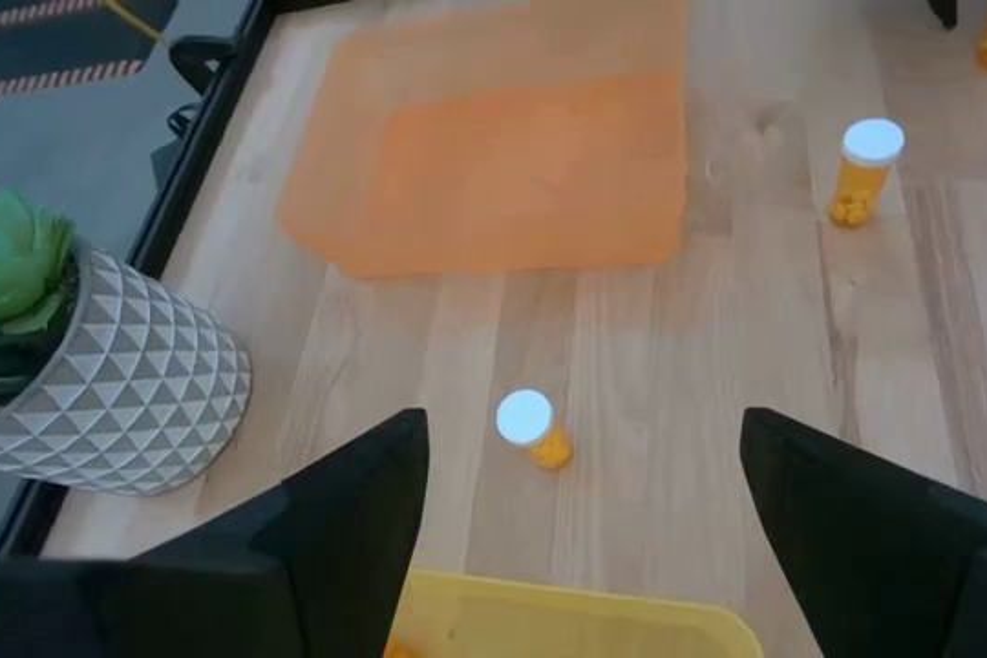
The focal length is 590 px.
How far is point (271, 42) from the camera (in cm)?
59.1
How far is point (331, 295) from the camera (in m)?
0.421
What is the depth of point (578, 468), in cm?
31.8
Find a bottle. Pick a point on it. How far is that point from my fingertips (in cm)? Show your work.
Where the fingertips would meet: pixel (589, 437), depth ≈ 11.0 cm
Bottle: pixel (872, 139), depth ≈ 28.8 cm
Ahead = object depth − fingertip depth = 28.8 − 11.0 = 17.8 cm
Right of the fingertips ≈ 15.6 cm
Down from the fingertips ≈ -11.5 cm
Distance = √(ahead² + right² + down²) = √(17.8² + 15.6² + (-11.5)²) = 26.3 cm
